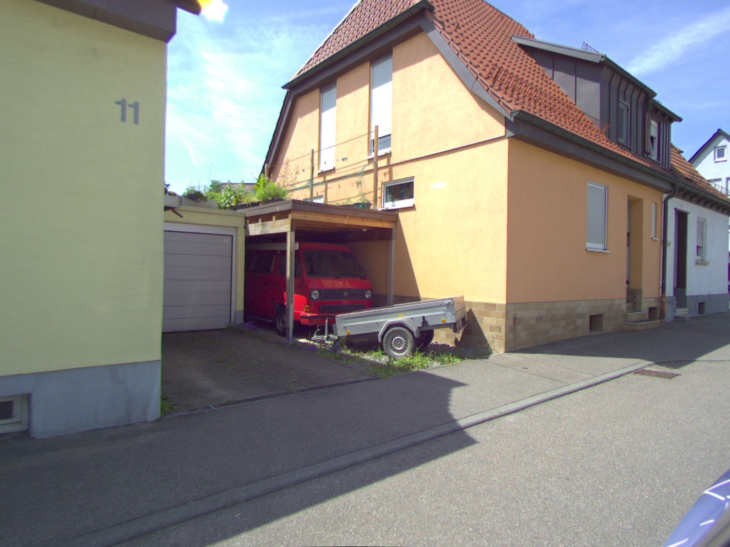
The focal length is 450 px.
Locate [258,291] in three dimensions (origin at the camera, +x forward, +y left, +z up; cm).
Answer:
(1050, 248, -40)

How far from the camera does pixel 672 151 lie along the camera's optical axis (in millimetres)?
17125

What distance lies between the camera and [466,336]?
8.43m

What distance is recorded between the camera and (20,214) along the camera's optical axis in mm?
3540

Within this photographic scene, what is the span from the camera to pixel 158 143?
13.7ft

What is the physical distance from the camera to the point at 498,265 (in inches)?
313

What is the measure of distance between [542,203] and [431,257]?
7.43ft

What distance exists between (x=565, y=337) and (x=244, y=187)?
735cm

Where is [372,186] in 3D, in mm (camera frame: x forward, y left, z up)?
(10518, -159, 1952)

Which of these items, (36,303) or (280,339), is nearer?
(36,303)

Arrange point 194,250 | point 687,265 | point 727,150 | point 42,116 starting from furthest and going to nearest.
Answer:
1. point 727,150
2. point 687,265
3. point 194,250
4. point 42,116

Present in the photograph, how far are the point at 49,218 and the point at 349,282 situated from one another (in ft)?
20.3

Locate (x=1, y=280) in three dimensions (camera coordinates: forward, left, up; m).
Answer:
(3.47, 2.84, -0.05)

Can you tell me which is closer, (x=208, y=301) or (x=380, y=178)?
(x=208, y=301)

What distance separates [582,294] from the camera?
9.54 meters

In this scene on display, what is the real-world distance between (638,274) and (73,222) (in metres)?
12.4

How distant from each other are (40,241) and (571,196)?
888 cm

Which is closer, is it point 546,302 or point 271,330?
point 546,302

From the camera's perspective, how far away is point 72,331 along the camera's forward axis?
3780 mm

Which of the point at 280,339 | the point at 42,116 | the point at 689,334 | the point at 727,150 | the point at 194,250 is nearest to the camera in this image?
the point at 42,116

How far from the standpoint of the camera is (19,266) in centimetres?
354

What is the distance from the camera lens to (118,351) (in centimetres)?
691

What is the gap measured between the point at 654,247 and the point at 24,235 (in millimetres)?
13392
